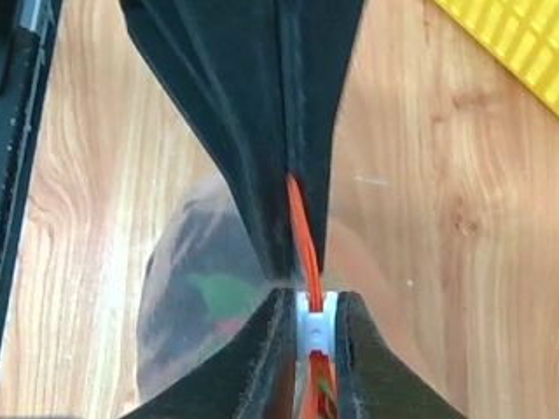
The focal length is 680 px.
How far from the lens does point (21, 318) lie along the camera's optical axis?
0.402m

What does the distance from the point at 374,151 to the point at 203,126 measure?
29.0 centimetres

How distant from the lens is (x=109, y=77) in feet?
1.494

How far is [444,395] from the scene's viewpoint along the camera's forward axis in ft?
1.302

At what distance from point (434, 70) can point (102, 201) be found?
9.38 inches

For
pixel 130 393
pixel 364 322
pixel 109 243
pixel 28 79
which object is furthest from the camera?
pixel 28 79

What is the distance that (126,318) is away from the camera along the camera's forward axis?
405mm

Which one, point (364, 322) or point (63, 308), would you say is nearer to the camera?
point (364, 322)

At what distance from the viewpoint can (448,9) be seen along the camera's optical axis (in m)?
0.469

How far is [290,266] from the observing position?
160 mm

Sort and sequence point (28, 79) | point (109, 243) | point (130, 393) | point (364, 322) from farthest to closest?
point (28, 79) > point (109, 243) > point (130, 393) > point (364, 322)

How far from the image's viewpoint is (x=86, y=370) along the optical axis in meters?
0.394

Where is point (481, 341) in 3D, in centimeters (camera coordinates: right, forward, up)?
(12.5, 40.8, -8.1)

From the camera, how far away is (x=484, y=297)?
1.369 feet

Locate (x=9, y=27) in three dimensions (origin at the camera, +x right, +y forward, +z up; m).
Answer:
(-0.173, 0.457, 0.118)

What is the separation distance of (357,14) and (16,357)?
334 mm

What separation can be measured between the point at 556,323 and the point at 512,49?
18.1cm

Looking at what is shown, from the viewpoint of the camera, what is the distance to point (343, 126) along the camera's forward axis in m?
0.452

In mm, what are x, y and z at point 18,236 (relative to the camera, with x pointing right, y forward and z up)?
(-154, 419, -16)

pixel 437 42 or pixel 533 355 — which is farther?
pixel 437 42

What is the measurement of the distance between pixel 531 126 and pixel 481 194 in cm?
6.6

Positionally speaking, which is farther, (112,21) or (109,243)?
(112,21)
